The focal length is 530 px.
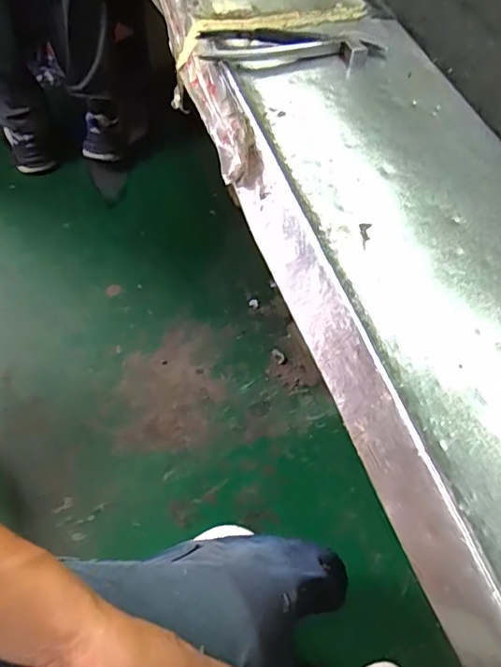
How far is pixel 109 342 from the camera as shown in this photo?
114.0 cm

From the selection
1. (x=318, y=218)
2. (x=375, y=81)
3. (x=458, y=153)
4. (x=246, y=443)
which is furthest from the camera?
(x=246, y=443)

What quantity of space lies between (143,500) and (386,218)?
74.0 centimetres

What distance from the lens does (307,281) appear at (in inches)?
15.95

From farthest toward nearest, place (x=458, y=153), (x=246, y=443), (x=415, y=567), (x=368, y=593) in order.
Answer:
1. (x=246, y=443)
2. (x=368, y=593)
3. (x=458, y=153)
4. (x=415, y=567)

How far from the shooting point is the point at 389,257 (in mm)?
412

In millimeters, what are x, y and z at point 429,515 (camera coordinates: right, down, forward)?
(107, 109, 317)

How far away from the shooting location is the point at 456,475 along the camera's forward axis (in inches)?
12.57

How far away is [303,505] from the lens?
3.288 ft

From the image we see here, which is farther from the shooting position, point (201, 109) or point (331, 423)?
point (331, 423)

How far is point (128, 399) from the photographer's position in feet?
3.527

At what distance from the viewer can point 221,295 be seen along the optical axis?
1246mm

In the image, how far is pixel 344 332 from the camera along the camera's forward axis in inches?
14.79

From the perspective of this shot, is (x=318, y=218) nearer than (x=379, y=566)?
Yes

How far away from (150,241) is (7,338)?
0.417m

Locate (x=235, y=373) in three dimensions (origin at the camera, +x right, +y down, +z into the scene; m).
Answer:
(-0.033, 0.085, 1.128)

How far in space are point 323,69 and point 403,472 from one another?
0.428 m

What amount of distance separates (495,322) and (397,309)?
7.2 cm

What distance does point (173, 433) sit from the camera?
1.045 meters

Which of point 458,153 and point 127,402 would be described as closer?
point 458,153

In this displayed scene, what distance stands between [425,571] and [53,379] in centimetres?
91.6

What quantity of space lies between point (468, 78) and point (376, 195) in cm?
32.3

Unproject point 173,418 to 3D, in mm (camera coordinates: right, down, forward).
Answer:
(-155, 170, 1064)
